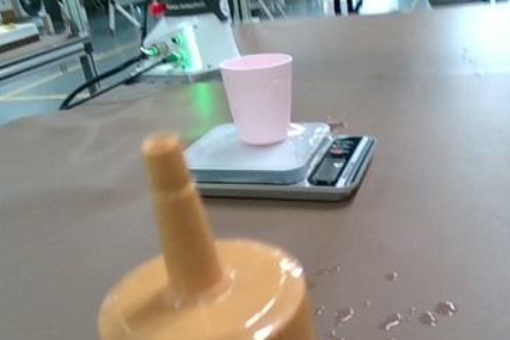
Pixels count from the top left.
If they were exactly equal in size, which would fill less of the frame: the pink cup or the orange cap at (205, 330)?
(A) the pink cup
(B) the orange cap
(A)

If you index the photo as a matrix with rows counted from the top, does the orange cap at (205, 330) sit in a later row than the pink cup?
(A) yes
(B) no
(A)

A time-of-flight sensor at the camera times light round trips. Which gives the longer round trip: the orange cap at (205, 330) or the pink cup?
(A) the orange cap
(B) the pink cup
(B)

